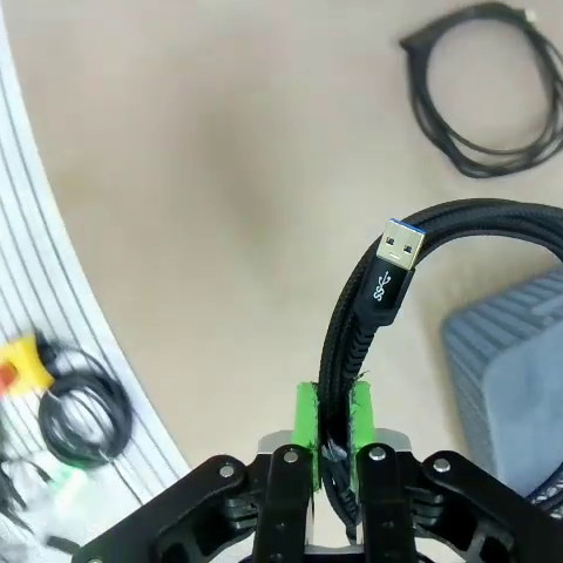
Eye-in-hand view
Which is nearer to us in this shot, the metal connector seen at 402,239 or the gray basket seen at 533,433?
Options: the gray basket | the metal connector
the metal connector

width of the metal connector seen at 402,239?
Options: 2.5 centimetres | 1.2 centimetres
1.2 centimetres

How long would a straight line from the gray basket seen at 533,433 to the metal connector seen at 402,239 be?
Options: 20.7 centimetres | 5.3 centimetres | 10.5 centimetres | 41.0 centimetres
41.0 centimetres

